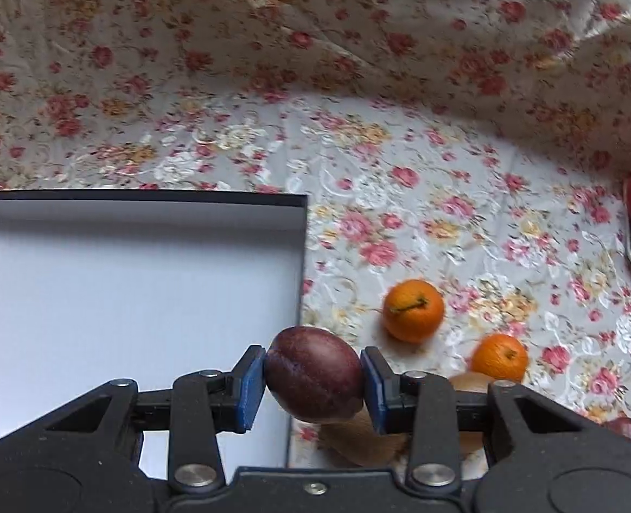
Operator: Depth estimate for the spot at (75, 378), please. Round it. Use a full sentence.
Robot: Along the camera's viewing axis, the spot at (75, 378) is 25 cm out.
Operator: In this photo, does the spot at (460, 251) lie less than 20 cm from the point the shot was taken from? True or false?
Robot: false
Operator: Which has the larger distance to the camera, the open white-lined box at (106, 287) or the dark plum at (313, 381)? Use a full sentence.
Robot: Given the open white-lined box at (106, 287) and the dark plum at (313, 381), the farther one from the lens is the open white-lined box.
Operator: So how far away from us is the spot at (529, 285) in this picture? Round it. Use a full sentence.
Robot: The z-distance from the camera to the spot at (529, 285) is 30 cm.
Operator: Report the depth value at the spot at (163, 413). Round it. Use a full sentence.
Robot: The range from the camera to the spot at (163, 413) is 9 cm.
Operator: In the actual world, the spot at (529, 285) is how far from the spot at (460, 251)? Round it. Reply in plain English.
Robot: Straight-line distance, the spot at (529, 285) to the spot at (460, 251): 6 cm.
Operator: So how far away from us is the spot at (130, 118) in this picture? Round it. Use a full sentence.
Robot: Measured from the camera, the spot at (130, 118) is 41 cm away.
